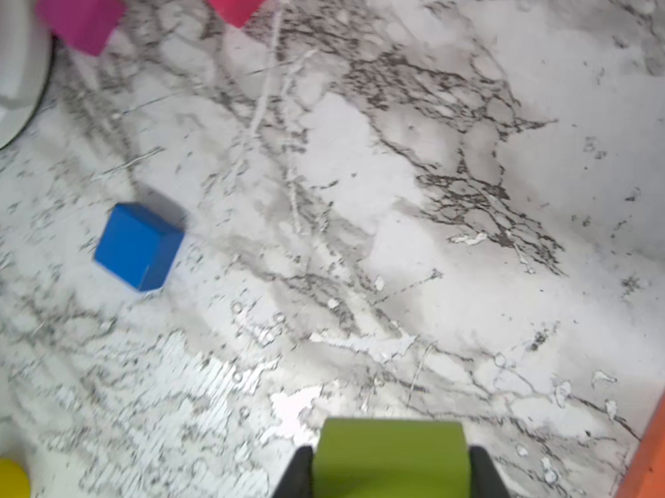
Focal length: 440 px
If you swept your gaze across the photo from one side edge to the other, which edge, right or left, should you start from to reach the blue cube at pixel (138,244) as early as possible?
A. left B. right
A. left
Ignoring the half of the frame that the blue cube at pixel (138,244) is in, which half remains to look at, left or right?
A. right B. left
A. right
